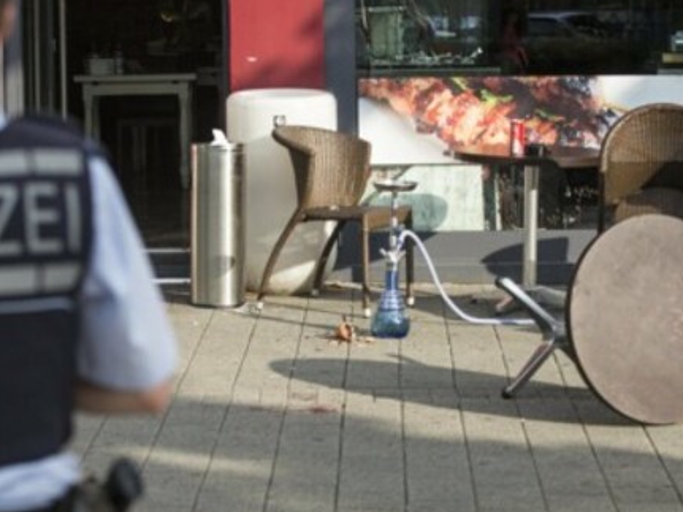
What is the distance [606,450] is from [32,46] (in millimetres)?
5964

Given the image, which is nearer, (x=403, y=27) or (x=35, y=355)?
(x=35, y=355)

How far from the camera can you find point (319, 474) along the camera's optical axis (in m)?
7.35

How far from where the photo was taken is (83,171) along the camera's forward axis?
10.1ft

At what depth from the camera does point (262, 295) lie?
10.6m

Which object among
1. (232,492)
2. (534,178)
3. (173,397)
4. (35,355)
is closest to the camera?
(35,355)

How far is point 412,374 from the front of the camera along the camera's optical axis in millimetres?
9011

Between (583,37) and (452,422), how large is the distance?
358 cm

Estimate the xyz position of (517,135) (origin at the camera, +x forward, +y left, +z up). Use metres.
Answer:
(10.86, -0.93, 0.64)

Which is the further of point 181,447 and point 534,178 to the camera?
point 534,178

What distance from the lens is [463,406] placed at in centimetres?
841

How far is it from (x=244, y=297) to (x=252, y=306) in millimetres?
134

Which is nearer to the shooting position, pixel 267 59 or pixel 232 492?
pixel 232 492

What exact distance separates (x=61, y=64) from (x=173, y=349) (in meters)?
10.9

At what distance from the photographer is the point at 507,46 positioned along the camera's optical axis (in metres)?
11.1

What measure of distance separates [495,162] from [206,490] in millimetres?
3581

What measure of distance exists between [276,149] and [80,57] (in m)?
6.67

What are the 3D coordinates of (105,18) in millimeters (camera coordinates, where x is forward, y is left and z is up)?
(17530, 2026, 2040)

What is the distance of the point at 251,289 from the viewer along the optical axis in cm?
1093

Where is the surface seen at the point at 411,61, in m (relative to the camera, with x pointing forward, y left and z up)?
(11.14, -0.38, 1.06)

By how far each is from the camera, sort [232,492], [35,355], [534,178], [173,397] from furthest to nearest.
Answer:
[534,178]
[173,397]
[232,492]
[35,355]

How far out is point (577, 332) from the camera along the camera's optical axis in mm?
7881

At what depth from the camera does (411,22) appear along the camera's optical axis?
11112 mm
